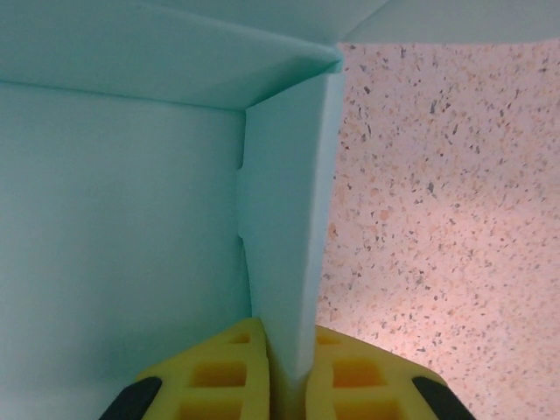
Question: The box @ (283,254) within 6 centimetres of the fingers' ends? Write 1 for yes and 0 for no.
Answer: 1

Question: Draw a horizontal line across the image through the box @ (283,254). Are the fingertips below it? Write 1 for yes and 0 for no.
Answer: 1

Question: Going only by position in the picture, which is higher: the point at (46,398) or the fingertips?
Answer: the fingertips

